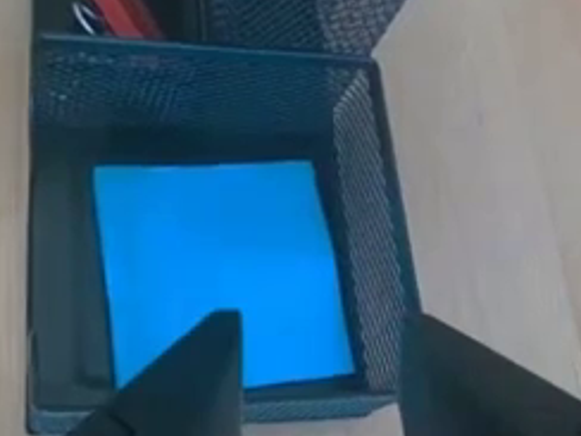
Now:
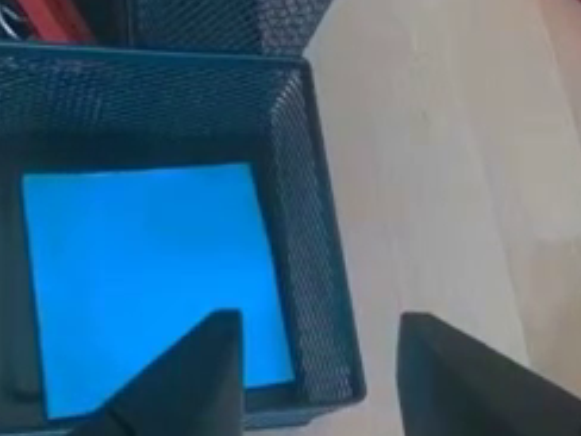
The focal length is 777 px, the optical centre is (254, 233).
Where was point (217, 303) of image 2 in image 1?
[281, 297]
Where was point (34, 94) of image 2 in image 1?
[112, 89]
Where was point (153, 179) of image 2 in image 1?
[219, 175]
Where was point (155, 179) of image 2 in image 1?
[222, 175]
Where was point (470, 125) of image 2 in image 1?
[525, 129]
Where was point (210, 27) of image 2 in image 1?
[284, 27]
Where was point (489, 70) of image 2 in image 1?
[543, 75]
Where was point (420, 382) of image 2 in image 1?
on the gripper
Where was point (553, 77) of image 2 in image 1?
out of view
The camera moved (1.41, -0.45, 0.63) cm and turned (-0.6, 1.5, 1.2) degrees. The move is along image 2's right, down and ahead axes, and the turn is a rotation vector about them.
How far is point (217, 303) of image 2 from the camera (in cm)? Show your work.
Same point in image 1: (281, 297)
Lens distortion: small
With the camera's turn undone = (281, 297) rotated by (0.6, -1.5, -1.2) degrees = (262, 288)
Disparity in x = 262 - 217 = 45 px
Pixels from centre = 262 - 254 = 8 px
Depth = (focal length * move right - pixels from centre * move ahead) / disparity = (777 * 1.41 - 8 * 0.63) / 45 = (1095.57 - 5.04) / 45 = 1090.53 / 45 = 24.2 cm
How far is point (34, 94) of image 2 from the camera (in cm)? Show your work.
Same point in image 1: (112, 89)
Lens distortion: small
With the camera's turn undone = (112, 89) rotated by (0.6, -1.5, -1.2) degrees = (87, 83)
Disparity in x = 87 - 34 = 53 px
Pixels from centre = 87 - 254 = -167 px
Depth = (focal length * move right - pixels from centre * move ahead) / disparity = (777 * 1.41 - (-167) * 0.63) / 53 = (1095.57 - (-105.21)) / 53 = 1200.78 / 53 = 22.7 cm
